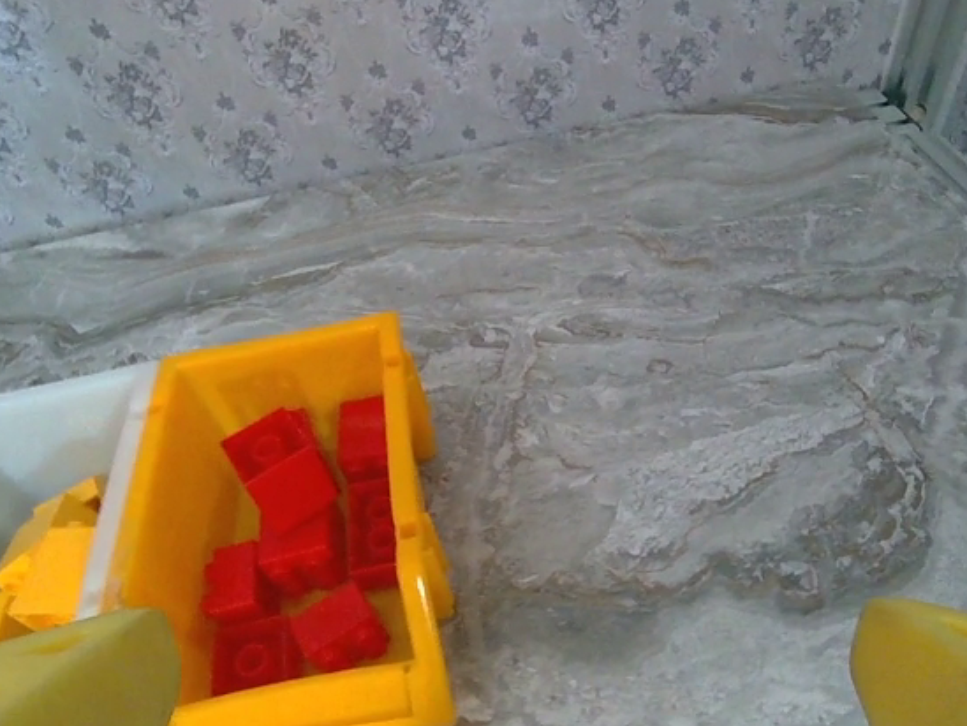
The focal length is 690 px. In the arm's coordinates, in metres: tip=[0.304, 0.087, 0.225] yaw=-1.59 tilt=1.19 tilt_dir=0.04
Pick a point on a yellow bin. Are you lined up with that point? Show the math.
Yellow bin: pixel (191, 508)
Spot straight below the gripper: below the picture
Gap right in the picture ≈ -0.173 m
Gap up in the picture ≈ 0.133 m
Picture right, in the arm's axes = (cos(yaw), sin(yaw)) = (cos(-1.59), sin(-1.59)) = (-0.019, -1.000)
Picture up, in the arm's axes = (-sin(yaw), cos(yaw)) = (1.000, -0.019)
Move = gap right × picture right + gap up × picture up = -0.173 × (-0.019, -1.000) + 0.133 × (1.000, -0.019) = (0.136, 0.170) m
New position = tip + move = (0.304, 0.087) + (0.136, 0.170) = (0.440, 0.257) m
Distance to move = √(0.136² + 0.170²) = 0.218 m
Lined up (within 0.02 m)? 0.218 ≥ 0.02, so no
